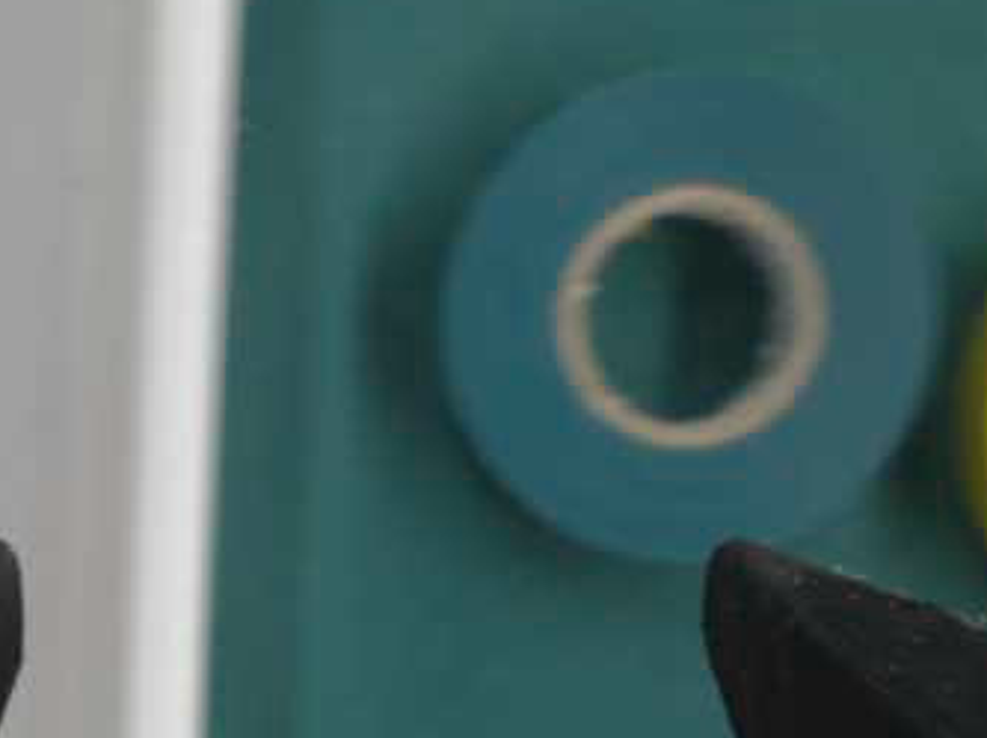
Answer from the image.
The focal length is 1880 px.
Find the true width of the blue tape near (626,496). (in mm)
70

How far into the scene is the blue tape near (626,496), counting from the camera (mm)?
275

